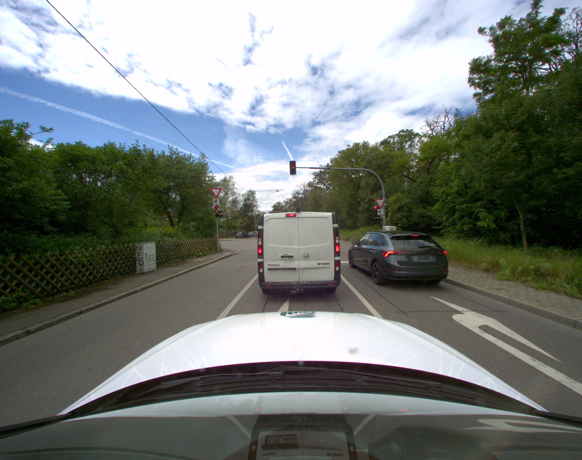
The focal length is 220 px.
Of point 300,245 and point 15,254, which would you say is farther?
point 15,254

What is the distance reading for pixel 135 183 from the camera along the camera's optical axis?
25.5 feet

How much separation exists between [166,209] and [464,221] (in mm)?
18158

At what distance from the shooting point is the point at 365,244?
7214mm

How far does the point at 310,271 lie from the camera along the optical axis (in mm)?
4711

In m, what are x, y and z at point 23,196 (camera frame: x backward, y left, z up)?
(-4.25, 5.31, 0.61)

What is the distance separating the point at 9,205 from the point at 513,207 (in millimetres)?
18247

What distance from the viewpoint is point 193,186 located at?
15582 mm

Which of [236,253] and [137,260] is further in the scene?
[236,253]

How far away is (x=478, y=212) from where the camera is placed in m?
12.0

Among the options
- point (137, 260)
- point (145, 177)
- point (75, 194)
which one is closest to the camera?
point (75, 194)

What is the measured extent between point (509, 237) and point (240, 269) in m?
13.3

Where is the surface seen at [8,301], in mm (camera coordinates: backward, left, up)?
(-4333, 5700, -1438)

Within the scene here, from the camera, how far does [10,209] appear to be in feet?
14.5

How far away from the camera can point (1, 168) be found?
406 centimetres

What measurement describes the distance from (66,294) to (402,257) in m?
8.45

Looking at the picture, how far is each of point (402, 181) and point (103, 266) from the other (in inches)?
969

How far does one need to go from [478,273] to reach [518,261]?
3.07ft

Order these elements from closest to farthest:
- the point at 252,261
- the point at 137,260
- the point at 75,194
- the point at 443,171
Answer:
the point at 75,194 → the point at 137,260 → the point at 252,261 → the point at 443,171

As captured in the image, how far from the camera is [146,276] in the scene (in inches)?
295

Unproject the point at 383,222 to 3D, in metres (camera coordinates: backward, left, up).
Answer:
(-22.99, -9.30, 0.64)

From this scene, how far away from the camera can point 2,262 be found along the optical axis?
460cm
